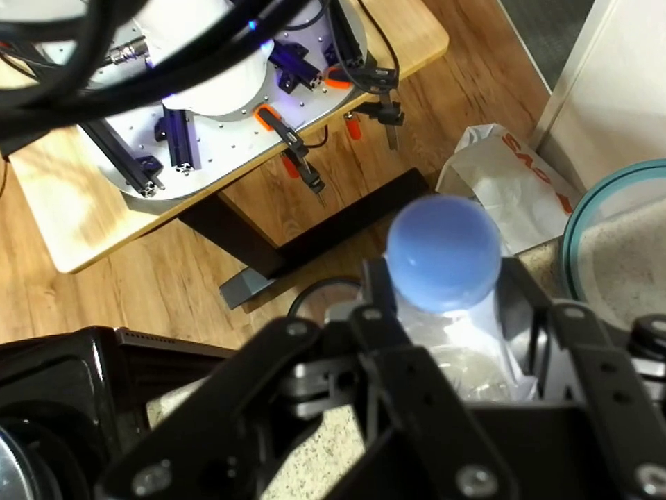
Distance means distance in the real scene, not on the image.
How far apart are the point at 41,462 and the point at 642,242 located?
0.704 m

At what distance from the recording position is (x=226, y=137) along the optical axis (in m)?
0.782

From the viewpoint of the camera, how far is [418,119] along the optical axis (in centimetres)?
165.1

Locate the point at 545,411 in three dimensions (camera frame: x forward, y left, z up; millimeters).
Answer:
(96, -41, -31)

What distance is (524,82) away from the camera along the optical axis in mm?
1626

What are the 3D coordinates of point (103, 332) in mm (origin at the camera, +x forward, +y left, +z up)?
(611, 269, -97)

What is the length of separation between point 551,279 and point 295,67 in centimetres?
47.7

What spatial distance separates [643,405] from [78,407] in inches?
24.07

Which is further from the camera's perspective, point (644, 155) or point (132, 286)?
point (132, 286)

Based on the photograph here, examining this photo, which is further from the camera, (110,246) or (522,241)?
(522,241)

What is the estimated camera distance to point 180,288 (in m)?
1.623

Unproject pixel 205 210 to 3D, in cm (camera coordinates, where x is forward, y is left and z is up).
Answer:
(92.7, 23.0, 7.2)

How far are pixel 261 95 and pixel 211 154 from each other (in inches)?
4.67

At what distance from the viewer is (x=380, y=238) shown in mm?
1565

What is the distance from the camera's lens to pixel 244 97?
0.749 m

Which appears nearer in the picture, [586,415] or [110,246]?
[586,415]

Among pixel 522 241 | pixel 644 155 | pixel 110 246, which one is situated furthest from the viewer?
pixel 522 241

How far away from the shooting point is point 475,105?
5.358ft

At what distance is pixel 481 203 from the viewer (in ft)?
4.014

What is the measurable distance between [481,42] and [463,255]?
5.773 ft

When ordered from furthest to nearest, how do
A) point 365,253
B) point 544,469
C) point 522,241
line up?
point 365,253 → point 522,241 → point 544,469

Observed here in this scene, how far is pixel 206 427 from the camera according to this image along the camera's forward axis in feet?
0.299

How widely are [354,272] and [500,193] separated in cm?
52.3
